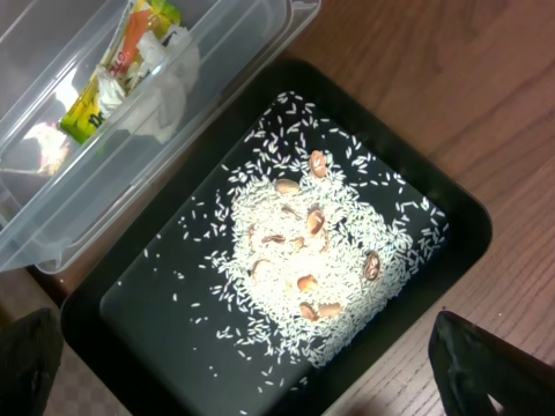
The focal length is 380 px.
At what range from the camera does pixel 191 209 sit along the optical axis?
29.8cm

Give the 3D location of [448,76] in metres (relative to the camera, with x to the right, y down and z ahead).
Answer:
(0.123, -0.095, 0.284)

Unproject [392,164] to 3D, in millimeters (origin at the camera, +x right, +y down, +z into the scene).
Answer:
(83, -32, 282)

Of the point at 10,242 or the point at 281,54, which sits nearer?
the point at 10,242

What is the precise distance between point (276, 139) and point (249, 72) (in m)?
0.057

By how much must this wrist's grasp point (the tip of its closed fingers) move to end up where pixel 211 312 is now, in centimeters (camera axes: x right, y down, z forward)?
(-4.4, 4.9, 20.1)

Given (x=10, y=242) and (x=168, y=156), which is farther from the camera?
(x=168, y=156)

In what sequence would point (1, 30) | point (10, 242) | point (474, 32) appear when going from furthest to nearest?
1. point (474, 32)
2. point (1, 30)
3. point (10, 242)

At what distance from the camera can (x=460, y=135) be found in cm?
28.2

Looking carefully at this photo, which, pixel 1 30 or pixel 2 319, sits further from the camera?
pixel 2 319

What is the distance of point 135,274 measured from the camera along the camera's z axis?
0.990 ft

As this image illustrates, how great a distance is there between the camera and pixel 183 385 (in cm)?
29.7

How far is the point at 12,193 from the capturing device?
0.310 meters

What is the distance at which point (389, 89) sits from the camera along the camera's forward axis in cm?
28.6

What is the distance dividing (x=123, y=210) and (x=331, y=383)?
21.0 centimetres

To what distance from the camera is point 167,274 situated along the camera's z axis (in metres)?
0.299

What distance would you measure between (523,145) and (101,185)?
29.7 cm

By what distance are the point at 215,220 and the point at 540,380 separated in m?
0.248

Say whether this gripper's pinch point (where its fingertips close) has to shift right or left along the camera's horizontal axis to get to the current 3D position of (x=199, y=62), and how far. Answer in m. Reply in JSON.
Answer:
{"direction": "left", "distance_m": 0.037}

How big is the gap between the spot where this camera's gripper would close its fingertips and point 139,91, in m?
0.149

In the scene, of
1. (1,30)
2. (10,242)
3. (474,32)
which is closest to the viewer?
(10,242)

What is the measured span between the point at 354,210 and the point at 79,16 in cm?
26.6

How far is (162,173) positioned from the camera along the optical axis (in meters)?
0.297

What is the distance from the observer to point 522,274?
0.912ft

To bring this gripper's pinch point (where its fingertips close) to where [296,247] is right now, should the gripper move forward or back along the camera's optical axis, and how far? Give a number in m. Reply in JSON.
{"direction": "forward", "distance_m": 0.194}

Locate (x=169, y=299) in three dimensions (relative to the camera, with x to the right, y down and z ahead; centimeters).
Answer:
(-8.8, 7.5, 29.9)

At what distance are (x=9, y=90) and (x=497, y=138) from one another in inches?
14.84
